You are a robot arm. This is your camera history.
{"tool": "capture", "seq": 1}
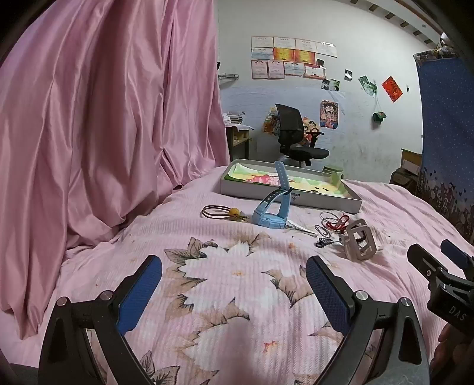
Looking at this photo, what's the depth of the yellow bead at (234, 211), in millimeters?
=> 290 mm.
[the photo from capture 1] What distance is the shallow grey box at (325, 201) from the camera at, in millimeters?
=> 372 mm.
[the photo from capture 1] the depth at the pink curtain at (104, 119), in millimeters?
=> 379 mm.
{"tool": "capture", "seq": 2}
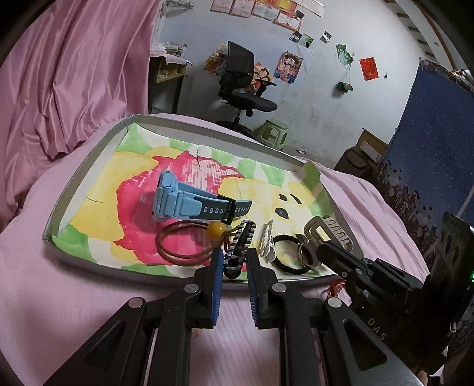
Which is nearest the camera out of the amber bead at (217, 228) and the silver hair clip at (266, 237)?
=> The amber bead.
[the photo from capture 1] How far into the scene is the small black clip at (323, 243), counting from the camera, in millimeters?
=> 258 mm.
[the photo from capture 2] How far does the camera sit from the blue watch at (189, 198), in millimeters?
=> 141 mm.
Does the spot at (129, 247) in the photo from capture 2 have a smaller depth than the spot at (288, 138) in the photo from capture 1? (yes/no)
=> Yes.
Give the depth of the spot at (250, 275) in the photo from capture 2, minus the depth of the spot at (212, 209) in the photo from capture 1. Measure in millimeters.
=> -230 mm.
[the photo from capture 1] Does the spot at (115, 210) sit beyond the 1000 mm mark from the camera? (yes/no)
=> No.
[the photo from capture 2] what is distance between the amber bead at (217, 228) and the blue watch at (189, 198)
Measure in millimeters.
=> 37 mm.
